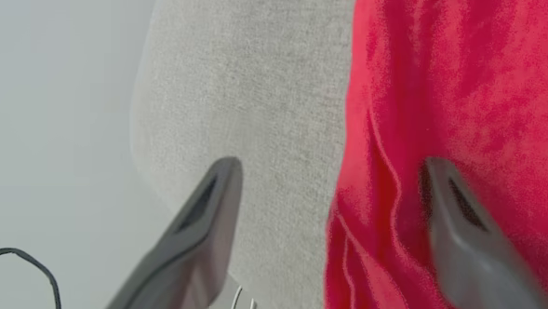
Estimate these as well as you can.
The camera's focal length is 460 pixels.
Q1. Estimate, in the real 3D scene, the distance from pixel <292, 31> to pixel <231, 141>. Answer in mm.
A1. 79 mm.

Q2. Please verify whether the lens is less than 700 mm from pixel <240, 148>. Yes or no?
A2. Yes.

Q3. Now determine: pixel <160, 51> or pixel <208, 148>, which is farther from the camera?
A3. Pixel <160, 51>.

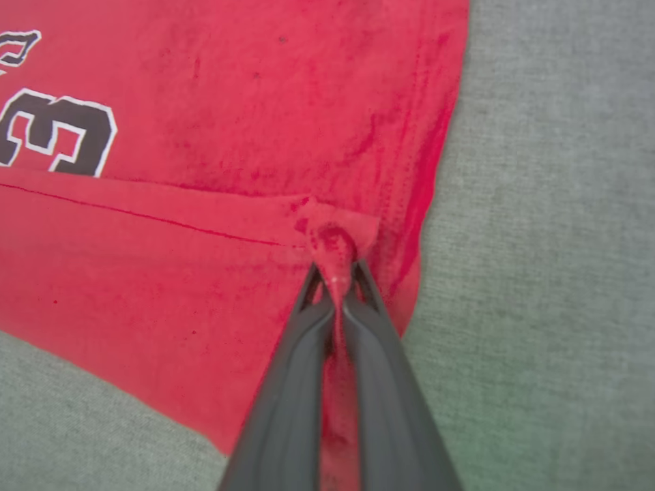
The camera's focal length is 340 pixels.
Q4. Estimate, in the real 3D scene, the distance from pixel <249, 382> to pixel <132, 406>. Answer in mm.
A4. 52 mm.

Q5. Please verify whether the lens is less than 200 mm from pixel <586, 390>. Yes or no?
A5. Yes.

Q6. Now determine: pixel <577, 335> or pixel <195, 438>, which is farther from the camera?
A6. Pixel <195, 438>.

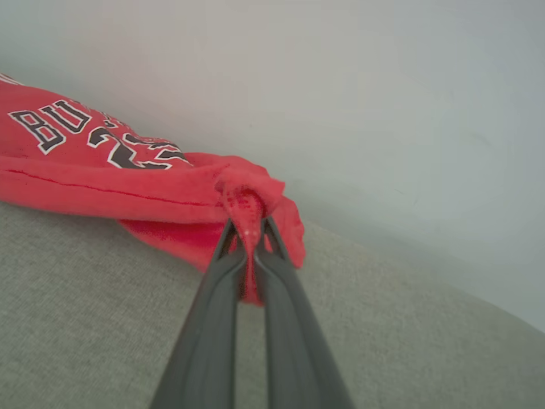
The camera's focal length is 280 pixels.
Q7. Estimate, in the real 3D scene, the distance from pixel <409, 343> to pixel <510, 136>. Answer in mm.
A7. 229 mm.

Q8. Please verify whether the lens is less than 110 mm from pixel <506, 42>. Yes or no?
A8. No.

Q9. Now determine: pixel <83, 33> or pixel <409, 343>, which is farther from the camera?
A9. Pixel <83, 33>.

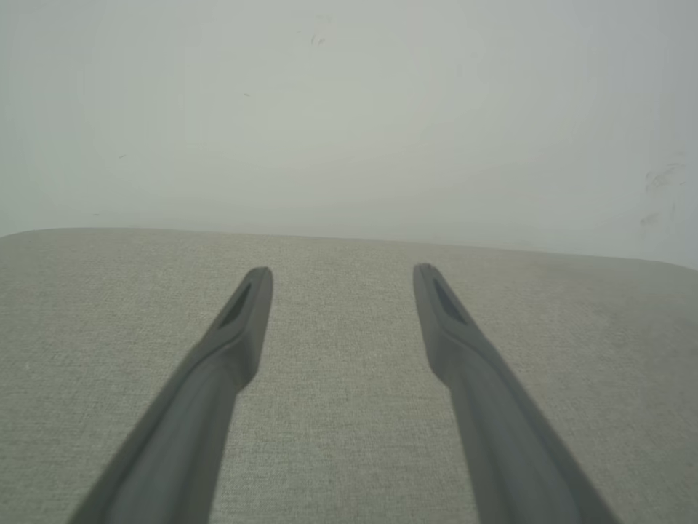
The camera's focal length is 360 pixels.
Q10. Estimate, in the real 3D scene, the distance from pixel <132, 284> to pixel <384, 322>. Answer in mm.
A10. 244 mm.

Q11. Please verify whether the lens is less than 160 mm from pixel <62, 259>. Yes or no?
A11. No.

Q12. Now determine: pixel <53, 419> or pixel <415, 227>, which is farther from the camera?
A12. Pixel <415, 227>.

